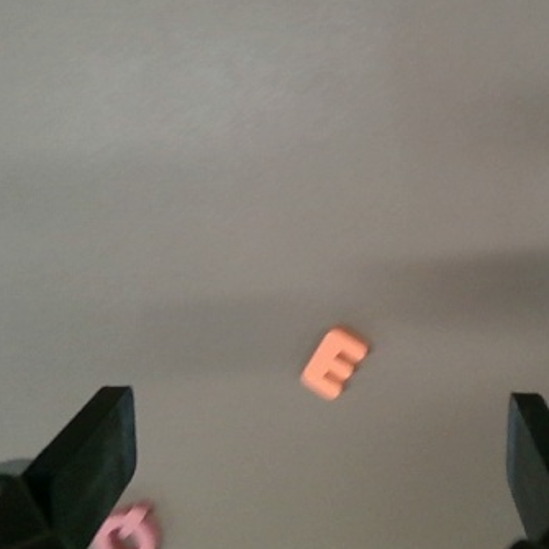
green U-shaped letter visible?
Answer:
No
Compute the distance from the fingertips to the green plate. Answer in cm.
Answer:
No green plate in view, so I can't say.
Check whether the camera can see a pink letter.
Answer:
Yes
